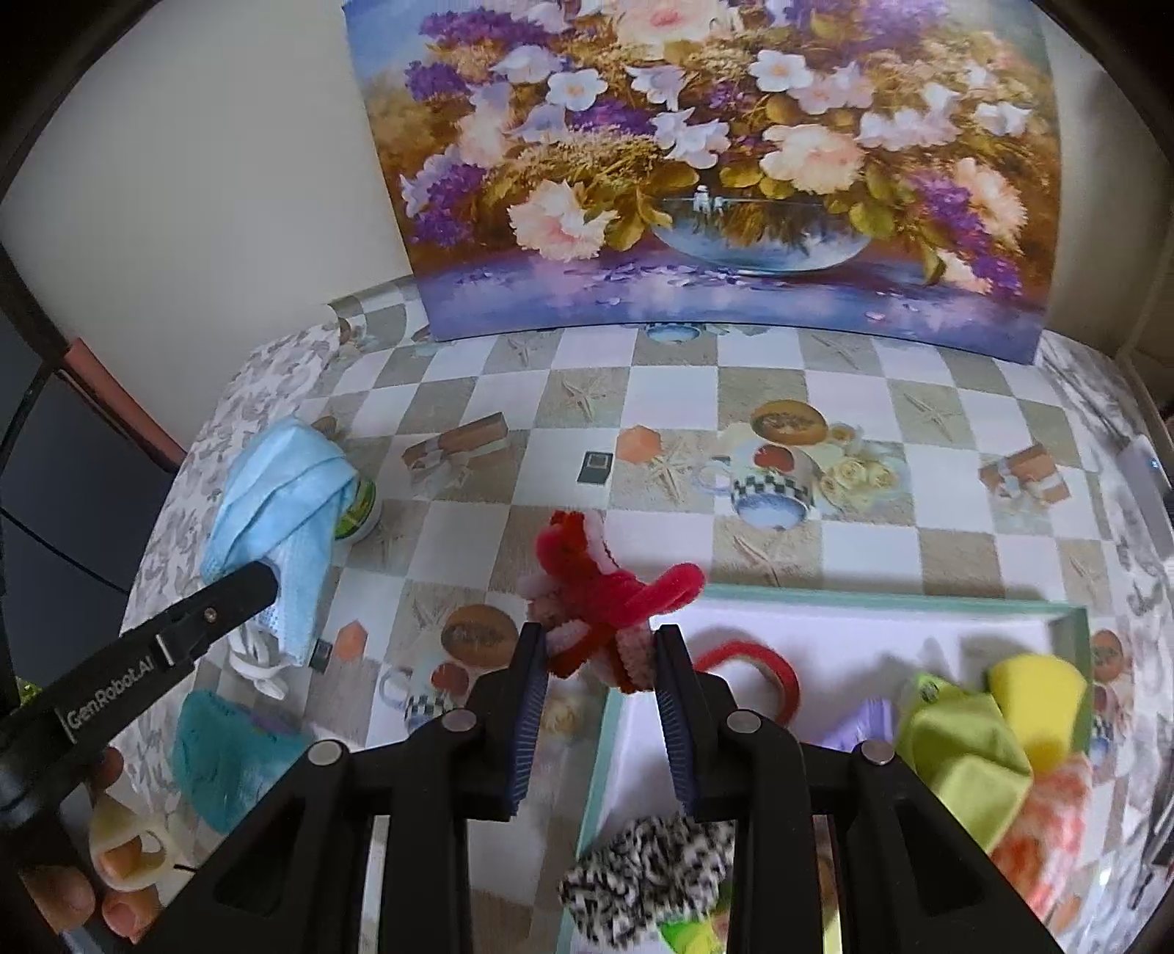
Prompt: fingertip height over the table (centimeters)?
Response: The drop is 11.2 cm.

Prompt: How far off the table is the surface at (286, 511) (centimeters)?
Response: Its height is 14.8 cm.

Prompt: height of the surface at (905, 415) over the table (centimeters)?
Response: Its height is 0.0 cm.

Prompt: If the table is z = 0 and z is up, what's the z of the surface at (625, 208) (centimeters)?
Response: It's 9.6 cm up.

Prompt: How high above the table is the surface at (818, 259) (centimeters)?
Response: Its height is 5.8 cm.

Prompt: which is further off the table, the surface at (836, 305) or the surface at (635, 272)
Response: The surface at (635, 272) is higher.

